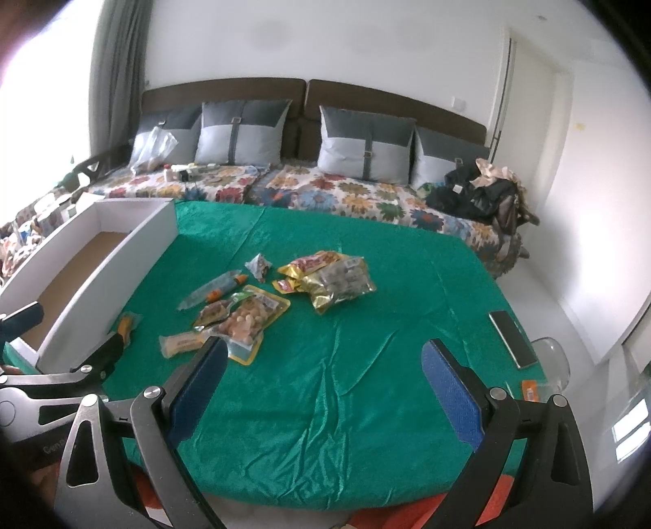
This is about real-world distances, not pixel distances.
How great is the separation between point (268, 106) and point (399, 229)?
1.120 metres

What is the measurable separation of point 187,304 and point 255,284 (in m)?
0.137

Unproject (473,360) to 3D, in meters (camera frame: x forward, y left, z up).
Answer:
(0.374, -0.277, -0.166)

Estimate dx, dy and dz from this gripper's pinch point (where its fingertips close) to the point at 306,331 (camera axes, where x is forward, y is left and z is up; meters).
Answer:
(0.271, 0.025, -0.064)

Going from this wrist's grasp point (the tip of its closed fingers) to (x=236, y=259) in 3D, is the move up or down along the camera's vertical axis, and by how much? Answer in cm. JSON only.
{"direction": "up", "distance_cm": 5.8}

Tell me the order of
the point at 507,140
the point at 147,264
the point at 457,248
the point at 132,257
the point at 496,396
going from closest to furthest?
1. the point at 496,396
2. the point at 132,257
3. the point at 147,264
4. the point at 457,248
5. the point at 507,140

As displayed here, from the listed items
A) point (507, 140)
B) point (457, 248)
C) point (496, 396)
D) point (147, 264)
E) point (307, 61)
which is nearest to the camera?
point (496, 396)

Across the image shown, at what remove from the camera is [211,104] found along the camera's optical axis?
1.229 m

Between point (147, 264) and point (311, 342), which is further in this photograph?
point (147, 264)

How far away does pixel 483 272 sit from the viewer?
2.034 feet

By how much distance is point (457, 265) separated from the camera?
0.626 metres

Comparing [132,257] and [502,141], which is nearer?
[132,257]

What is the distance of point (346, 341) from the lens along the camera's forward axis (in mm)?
393

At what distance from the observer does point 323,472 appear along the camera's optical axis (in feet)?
0.736

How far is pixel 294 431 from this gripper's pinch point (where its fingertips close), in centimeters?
21.7

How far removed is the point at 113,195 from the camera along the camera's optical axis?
960mm

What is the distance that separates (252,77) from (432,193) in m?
1.335

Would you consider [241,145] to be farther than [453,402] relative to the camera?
Yes

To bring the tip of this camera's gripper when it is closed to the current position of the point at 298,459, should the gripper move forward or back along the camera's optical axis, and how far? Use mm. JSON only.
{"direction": "forward", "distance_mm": 106}

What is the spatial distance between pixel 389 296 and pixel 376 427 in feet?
0.892

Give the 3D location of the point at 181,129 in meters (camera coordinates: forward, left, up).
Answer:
(1.228, 0.885, 0.884)

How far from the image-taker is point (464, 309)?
483 millimetres

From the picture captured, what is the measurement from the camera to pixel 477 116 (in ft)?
4.291

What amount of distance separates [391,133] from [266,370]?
1437 millimetres

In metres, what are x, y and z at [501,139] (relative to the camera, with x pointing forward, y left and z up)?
(1.486, -1.513, 1.089)

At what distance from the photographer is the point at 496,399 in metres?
0.061

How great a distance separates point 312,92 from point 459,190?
41.97 inches
